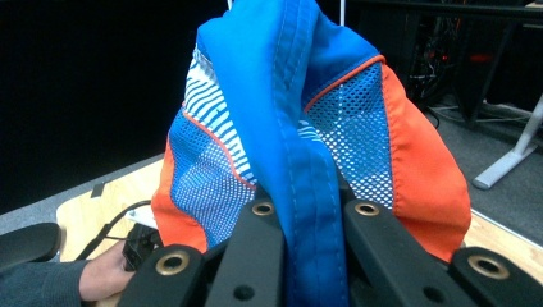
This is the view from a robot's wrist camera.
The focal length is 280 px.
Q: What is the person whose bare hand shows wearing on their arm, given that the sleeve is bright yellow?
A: The sleeve is not bright yellow; it is a dark grey or bluish colour.
Q: Need depth of the spot at (307, 192) from the camera. I need it in inches.
A: 2.9 inches
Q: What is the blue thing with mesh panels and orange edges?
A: It is a piece of fabric, possibly a garment or a bag, with mesh and striped sections.
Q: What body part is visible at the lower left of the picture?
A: A person's hand
Q: depth of the spot at pixel (115, 15)
I need it in inches.
A: 42.9 inches
Q: need distance the spot at (307, 192) to the spot at pixel (115, 15)
I need it in inches.
A: 51.7 inches
